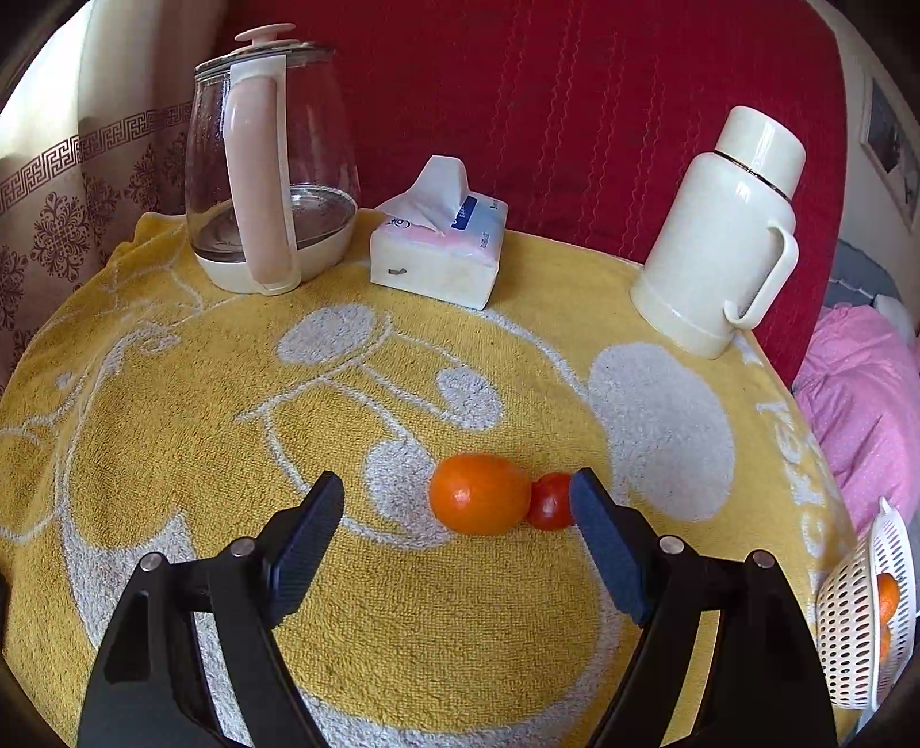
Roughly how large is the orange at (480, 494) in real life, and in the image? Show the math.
Physical span ≈ 4.1 cm
Opposite edges: (429, 494), (530, 494)
Span in the image = 530 - 429 = 101 px
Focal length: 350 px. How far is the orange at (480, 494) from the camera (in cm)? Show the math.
Distance = focal length * physical span / span in the image = 350 * 4.1 / 101 = 14.2 cm
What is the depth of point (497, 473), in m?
0.135
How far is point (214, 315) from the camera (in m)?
0.210
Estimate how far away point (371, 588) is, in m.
0.123
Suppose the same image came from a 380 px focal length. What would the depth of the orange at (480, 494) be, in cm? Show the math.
Distance = focal length * physical span / span in the image = 380 * 4.1 / 101 = 15.4 cm
